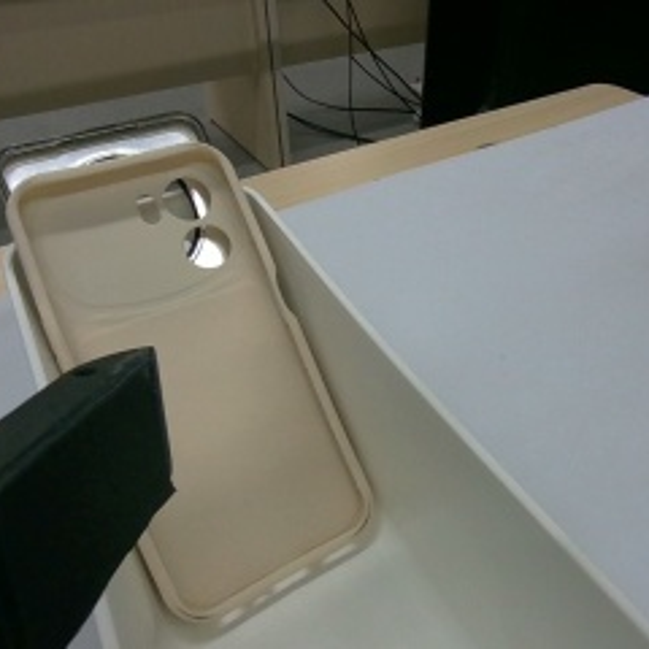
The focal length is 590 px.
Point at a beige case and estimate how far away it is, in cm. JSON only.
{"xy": [269, 507], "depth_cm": 22.4}
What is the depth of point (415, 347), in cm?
32.2
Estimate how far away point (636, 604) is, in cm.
22.0
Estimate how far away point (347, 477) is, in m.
0.237
